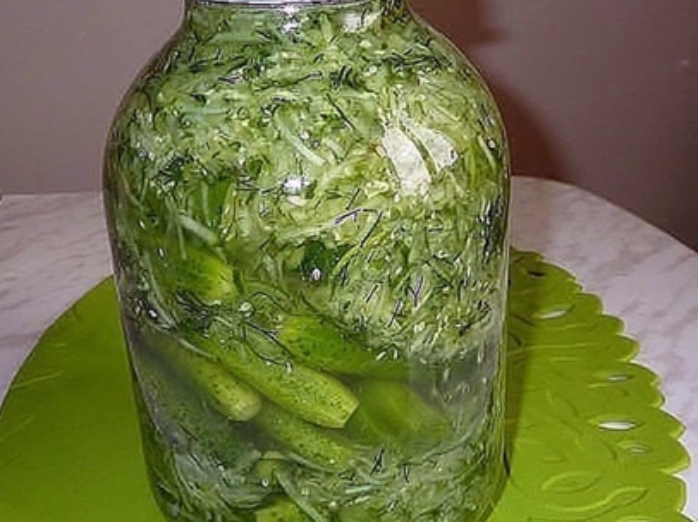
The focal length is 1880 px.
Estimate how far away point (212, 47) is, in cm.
73.5
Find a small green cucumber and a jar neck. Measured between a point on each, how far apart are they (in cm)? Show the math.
Small green cucumber: pixel (284, 382), depth: about 72.4 cm
Jar neck: pixel (296, 16), depth: about 72.1 cm
Offset in the image plane: about 14.1 cm
Depth offset = 72.4 - 72.1 = 0.3 cm
Distance = sqrt(offset in the image plane^2 + depth offset^2) = sqrt(14.1^2 + 0.3^2) = 14.1 cm
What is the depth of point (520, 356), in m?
0.936
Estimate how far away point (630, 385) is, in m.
0.889
